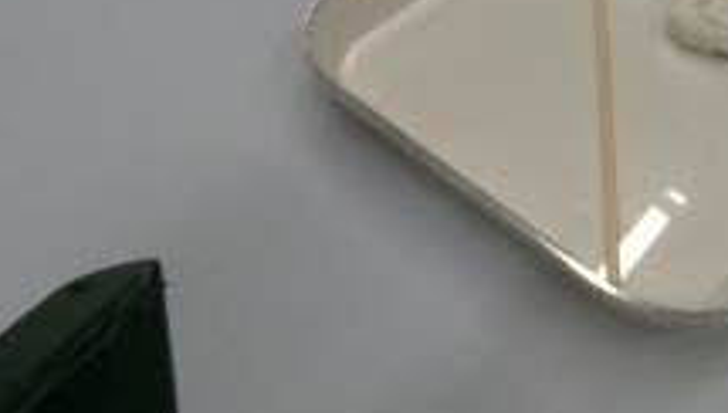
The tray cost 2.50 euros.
- Work out how far the lumps located at [712, 22] is from the camera's viewpoint. No need to be exact.
- 21cm
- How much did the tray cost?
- 2.50 euros
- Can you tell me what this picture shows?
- A shallow off-white tray with a thin wooden stick and a whitish lump in it sits on a plain grey surface, with a dark gripper tip at the lower left.
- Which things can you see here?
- A tray, a thin stick, a whitish lump, a dark gripper tip
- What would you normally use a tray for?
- Holding or carrying things
